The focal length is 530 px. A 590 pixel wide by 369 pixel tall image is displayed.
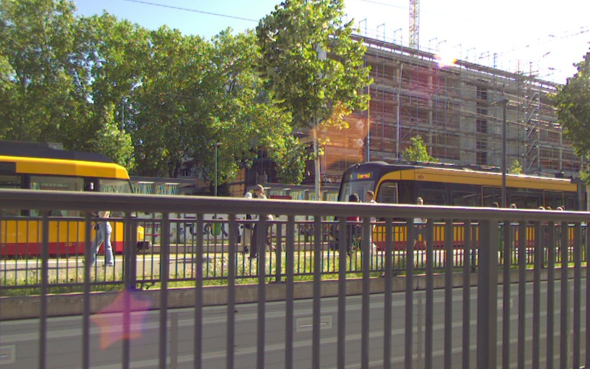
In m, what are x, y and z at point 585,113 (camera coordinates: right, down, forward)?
(8.54, -1.98, 16.52)

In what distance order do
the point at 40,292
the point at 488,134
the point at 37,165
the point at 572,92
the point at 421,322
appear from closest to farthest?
1. the point at 40,292
2. the point at 421,322
3. the point at 37,165
4. the point at 572,92
5. the point at 488,134

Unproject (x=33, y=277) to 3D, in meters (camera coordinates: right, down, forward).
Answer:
(-3.58, 1.22, 7.00)

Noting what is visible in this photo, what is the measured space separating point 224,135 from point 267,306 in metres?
34.2

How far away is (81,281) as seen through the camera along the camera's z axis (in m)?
8.16

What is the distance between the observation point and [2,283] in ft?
25.3

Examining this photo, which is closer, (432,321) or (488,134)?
(432,321)

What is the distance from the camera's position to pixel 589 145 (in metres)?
16.5

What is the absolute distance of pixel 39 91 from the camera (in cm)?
4654

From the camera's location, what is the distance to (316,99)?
10.8 meters

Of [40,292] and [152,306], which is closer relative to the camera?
[40,292]

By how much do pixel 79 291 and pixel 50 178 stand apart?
11992mm

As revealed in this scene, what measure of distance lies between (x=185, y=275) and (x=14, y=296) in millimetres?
2377

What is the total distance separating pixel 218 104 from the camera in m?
42.3

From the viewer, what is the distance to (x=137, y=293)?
727 centimetres

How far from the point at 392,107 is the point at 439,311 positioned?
5393 cm

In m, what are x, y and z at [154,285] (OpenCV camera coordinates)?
(-2.12, 1.46, 7.80)

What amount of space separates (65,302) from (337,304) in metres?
4.56

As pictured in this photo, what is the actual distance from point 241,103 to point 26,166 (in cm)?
3207

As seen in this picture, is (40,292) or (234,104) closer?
(40,292)

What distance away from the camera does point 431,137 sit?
2840 inches

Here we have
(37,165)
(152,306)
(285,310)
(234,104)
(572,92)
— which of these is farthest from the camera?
(234,104)

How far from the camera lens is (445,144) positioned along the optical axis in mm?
65933
